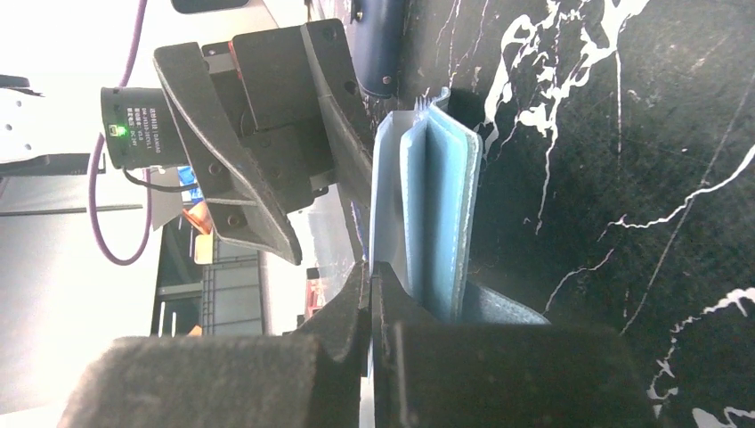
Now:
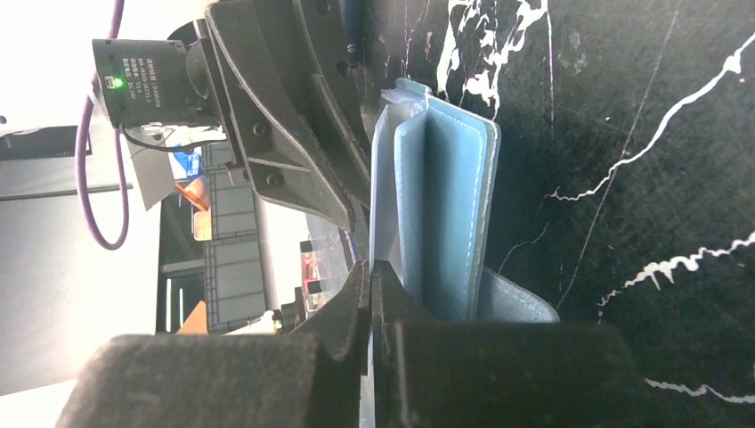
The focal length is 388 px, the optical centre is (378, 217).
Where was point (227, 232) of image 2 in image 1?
[228, 256]
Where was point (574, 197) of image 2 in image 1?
[644, 225]
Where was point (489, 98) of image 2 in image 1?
[545, 129]
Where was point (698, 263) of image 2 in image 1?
out of view
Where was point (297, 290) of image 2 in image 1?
[300, 317]
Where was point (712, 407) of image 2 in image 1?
out of view
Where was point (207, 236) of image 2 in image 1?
[208, 260]
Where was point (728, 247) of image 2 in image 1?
out of view
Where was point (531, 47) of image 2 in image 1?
[597, 83]
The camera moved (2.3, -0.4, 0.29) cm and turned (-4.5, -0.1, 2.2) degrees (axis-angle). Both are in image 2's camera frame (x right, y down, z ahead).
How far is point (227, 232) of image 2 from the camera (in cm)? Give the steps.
In image 1: (228, 256)
Lens distortion: small
Corrected for the turn = (228, 256) rotated by (4.5, 0.1, -2.2) degrees = (231, 231)
Parallax in x = 231 - 227 = 4 px, too small to triangulate
Depth: about 257.9 cm
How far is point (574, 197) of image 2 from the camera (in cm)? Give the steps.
In image 1: (644, 225)
Lens distortion: small
Corrected for the turn = (644, 225) rotated by (4.5, 0.1, -2.2) degrees = (645, 184)
Parallax in x = 645 - 574 = 71 px
Pixels from centre = 645 - 378 = 267 px
Depth = (focal length * move right - pixels from centre * move ahead) / parallax = (388 * 2.3 - 267 * 0.29) / 71 = (892.4 - 77.43) / 71 = 814.97 / 71 = 11.5 cm
